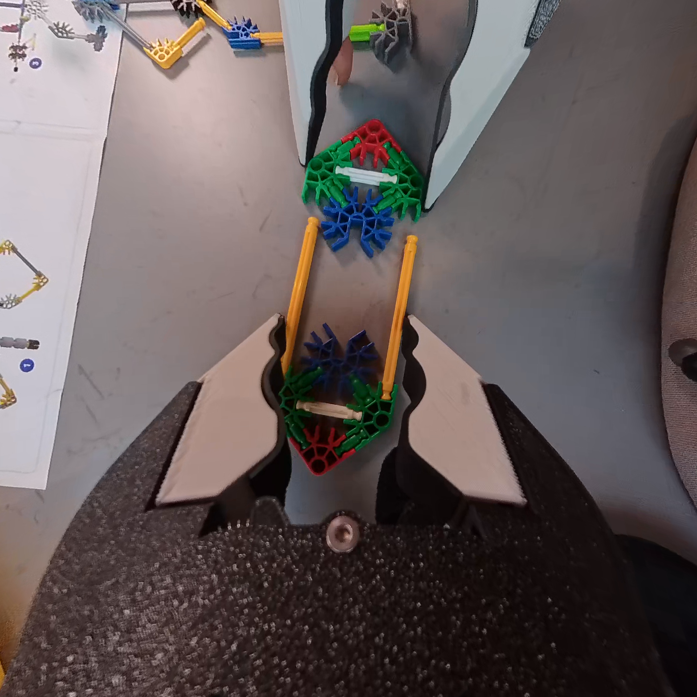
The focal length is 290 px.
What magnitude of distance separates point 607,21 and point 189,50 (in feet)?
0.792

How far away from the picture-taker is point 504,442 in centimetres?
7.4

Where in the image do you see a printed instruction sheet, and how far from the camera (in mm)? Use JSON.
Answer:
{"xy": [49, 226], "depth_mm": 157}

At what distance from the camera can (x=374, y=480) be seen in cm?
14.8

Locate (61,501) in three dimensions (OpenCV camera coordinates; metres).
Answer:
(-0.143, 0.076, 0.145)

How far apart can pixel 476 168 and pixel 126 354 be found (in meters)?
0.213

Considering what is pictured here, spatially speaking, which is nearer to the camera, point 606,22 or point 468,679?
point 468,679

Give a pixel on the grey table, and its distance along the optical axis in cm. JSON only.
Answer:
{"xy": [188, 226], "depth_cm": 15.9}

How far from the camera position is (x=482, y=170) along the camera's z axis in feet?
0.532

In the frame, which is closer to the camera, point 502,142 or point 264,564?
point 264,564

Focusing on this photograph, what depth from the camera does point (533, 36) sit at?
0.100 meters

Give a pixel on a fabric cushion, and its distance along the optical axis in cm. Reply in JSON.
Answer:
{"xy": [683, 301], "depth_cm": 13.3}

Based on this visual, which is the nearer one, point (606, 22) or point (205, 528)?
point (205, 528)

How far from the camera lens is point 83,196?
0.522 feet

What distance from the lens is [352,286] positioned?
157 mm

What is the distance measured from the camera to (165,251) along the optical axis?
6.20 inches

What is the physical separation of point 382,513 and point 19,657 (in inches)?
4.81

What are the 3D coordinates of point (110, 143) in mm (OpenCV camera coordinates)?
(-132, -113, 162)

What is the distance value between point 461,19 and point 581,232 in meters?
0.142

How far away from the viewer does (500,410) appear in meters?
0.083
